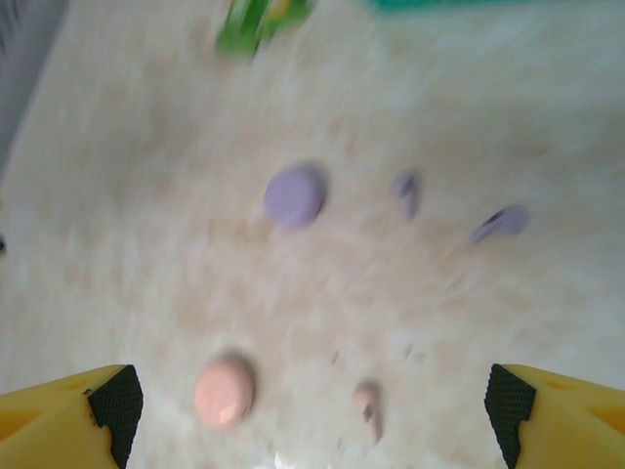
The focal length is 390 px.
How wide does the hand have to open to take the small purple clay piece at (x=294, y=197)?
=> About 4.9 cm, judging by the image.
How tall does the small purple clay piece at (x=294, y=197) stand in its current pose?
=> I'd say 2.1 cm.
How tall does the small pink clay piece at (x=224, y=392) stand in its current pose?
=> It stands 1.6 cm high.
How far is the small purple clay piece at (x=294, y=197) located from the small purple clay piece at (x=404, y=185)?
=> approx 8.4 cm
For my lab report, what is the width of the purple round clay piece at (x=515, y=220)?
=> Best guess: 1.7 cm.
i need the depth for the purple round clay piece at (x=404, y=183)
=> 26.7 cm, roughly.
